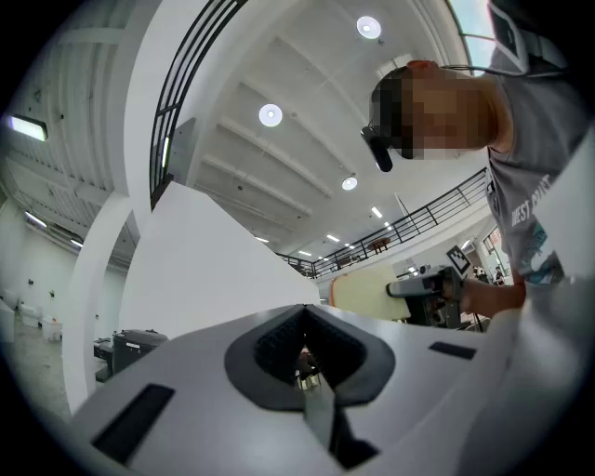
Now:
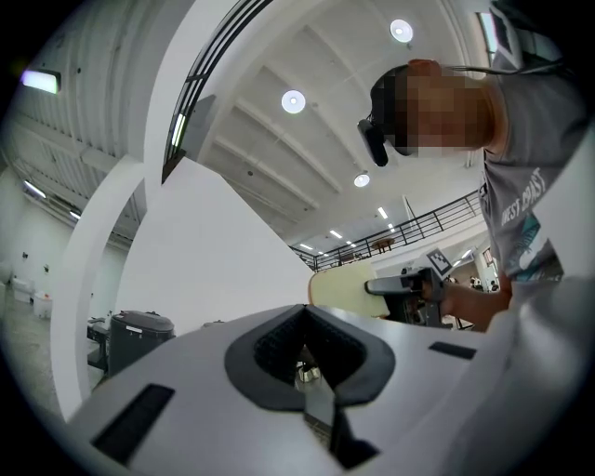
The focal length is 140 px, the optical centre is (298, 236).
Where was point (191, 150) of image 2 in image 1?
[180, 172]
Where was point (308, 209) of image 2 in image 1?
[301, 217]
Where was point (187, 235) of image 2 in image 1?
[178, 257]
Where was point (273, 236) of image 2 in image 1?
[263, 249]
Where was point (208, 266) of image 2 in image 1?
[200, 284]
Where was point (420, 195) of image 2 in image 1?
[412, 191]
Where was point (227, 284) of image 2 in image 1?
[219, 299]
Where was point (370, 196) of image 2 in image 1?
[362, 197]
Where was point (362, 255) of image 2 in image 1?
[360, 257]
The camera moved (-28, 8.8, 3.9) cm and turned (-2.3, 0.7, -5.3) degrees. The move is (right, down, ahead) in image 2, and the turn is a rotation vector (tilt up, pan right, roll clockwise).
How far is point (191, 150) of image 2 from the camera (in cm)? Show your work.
Same point in image 1: (180, 172)
Lens distortion: too large to triangulate
Depth by eye ≈ 299.0 cm
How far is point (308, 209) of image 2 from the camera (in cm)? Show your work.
Same point in image 1: (301, 217)
Lens distortion: small
With the camera's turn undone = (301, 217) rotated by (2.3, -0.7, 5.3) degrees = (301, 212)
Parallax in x = 301 − 308 = -7 px, too small to triangulate
Depth by eye ≈ 706.9 cm
